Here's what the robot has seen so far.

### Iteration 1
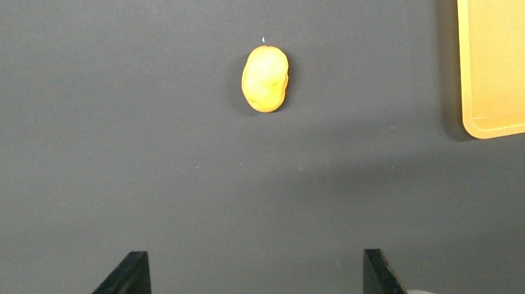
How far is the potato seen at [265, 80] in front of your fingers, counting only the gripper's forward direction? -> That'd be 33 cm.

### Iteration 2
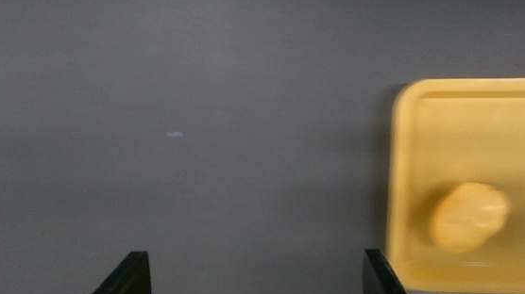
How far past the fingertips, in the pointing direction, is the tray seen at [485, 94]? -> Around 26 cm forward.
